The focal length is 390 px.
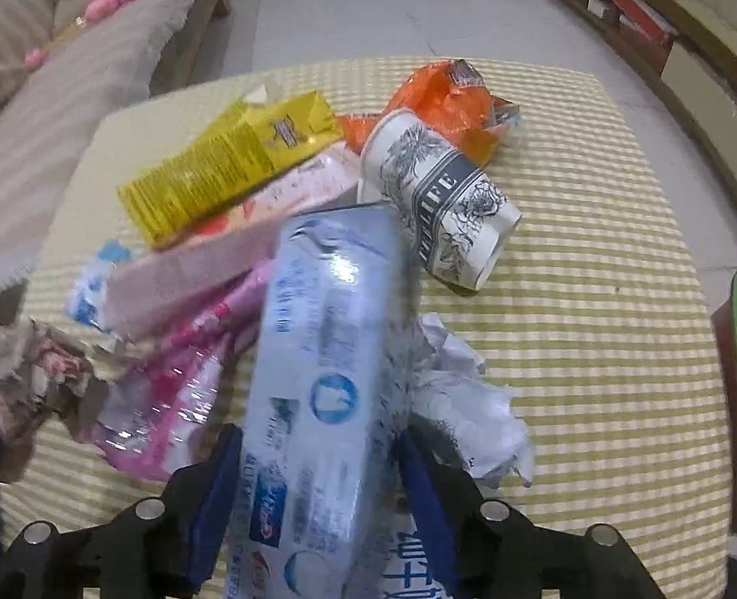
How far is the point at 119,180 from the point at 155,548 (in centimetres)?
31.0

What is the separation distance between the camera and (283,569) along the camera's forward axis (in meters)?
0.084

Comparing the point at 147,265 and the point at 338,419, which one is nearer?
the point at 338,419

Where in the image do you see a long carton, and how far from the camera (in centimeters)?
(319, 420), 9.7 centimeters

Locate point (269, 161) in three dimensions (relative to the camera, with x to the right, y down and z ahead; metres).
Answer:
(-0.047, -0.069, 0.183)

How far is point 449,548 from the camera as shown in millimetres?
67

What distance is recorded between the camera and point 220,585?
145 millimetres

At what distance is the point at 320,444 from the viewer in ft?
0.310

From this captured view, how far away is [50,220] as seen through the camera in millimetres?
358

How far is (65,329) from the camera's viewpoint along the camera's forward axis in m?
0.213

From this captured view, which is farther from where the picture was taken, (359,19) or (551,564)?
(359,19)

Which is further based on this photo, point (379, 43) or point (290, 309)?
point (379, 43)

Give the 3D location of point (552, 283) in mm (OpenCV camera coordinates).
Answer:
(102, -11, 202)

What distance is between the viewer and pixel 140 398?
14.6cm

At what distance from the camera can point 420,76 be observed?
0.211 meters

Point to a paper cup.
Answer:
[440, 189]

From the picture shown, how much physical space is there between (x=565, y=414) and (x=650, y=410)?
0.183ft

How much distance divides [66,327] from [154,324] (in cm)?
13.0

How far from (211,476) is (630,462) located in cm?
19.4
